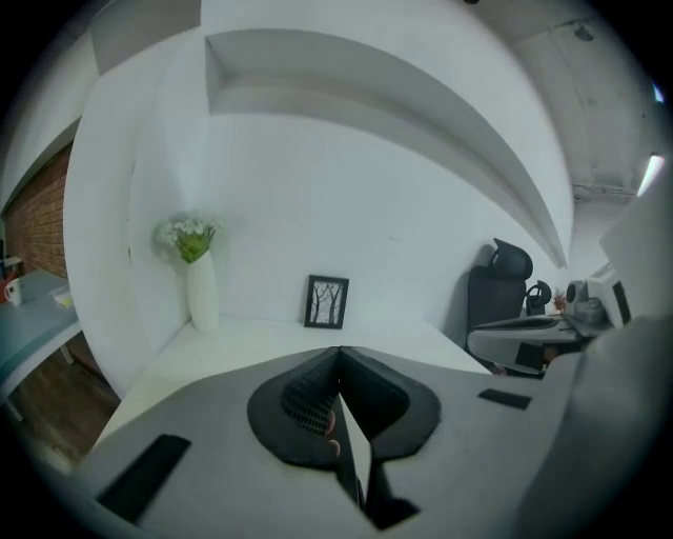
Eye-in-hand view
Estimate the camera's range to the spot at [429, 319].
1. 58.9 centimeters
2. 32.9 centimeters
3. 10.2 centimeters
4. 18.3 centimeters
1. 58.9 centimeters
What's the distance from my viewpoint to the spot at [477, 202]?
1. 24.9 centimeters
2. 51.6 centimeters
2. 51.6 centimeters
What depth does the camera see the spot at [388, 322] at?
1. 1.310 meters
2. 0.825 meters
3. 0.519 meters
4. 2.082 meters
3. 0.519 meters
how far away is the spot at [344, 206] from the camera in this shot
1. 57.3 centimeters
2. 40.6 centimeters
2. 40.6 centimeters
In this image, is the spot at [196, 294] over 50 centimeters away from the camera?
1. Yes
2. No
2. No
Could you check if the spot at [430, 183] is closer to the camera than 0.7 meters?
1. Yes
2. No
1. Yes
